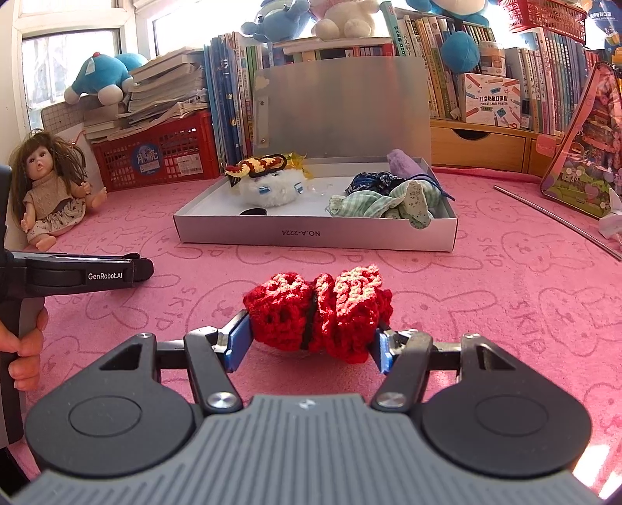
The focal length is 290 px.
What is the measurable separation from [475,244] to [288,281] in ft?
0.699

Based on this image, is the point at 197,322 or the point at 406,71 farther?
the point at 406,71

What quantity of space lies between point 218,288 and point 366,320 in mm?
159

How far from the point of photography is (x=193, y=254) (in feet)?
0.953

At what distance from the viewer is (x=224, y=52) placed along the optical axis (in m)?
0.433

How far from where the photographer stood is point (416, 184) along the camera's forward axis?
0.809ft

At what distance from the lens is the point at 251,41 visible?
0.461m

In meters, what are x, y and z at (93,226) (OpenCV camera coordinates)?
(-0.389, -0.040, 0.418)

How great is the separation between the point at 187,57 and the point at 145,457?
60.4 centimetres

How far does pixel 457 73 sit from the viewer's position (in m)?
0.422

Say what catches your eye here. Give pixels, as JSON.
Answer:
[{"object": "metal rod", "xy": [558, 219]}, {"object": "colourful bag", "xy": [583, 167]}]

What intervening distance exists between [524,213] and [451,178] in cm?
14.7

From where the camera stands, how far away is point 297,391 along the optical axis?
149 mm

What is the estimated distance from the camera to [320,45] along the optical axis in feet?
1.415

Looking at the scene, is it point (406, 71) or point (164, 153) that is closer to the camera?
point (406, 71)

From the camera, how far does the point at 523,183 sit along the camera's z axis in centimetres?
39.5

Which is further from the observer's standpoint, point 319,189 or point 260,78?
point 260,78

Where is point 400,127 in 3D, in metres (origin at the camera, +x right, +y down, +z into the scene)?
(0.153, -0.201, 0.435)
